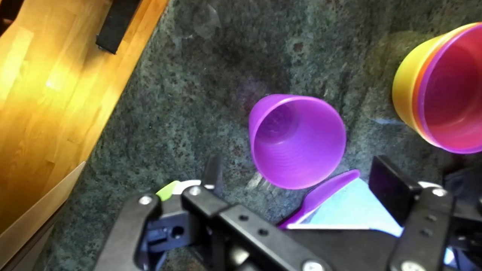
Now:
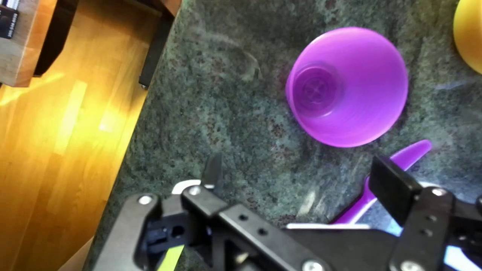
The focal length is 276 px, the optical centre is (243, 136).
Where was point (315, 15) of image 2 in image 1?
[283, 55]
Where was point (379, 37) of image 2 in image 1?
[329, 108]
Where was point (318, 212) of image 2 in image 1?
hidden
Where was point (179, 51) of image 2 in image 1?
[153, 69]
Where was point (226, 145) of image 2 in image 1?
[189, 159]
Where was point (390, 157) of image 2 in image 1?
[327, 181]
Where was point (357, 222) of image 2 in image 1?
hidden
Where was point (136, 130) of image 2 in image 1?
[103, 137]
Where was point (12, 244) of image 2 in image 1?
out of view
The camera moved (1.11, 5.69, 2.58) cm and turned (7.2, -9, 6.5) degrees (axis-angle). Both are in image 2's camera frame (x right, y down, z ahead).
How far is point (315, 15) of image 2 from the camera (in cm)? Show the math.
Same point in image 1: (283, 55)
Lens distortion: small
Without the rotation = (283, 55) rotated by (-7.2, 9, -6.5) degrees = (319, 83)
Shift in y = 83 − 15 = 68 px
Pixels from centre = 83 − 136 = -53 px
Depth = (focal length × move down − pixels from centre × move ahead) / shift = (276 × 5.69 − (-53) × 2.58) / 68 = (1570.44 − (-136.74)) / 68 = 1707.18 / 68 = 25.1 cm
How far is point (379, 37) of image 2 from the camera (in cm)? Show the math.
Same point in image 1: (329, 108)
Lens distortion: small
Without the rotation = (329, 108) rotated by (-7.2, 9, -6.5) degrees = (377, 129)
Shift in y = 129 − 37 = 92 px
Pixels from centre = 129 − 136 = -7 px
Depth = (focal length × move down − pixels from centre × move ahead) / shift = (276 × 5.69 − (-7) × 2.58) / 92 = (1570.44 − (-18.06)) / 92 = 1588.5 / 92 = 17.3 cm
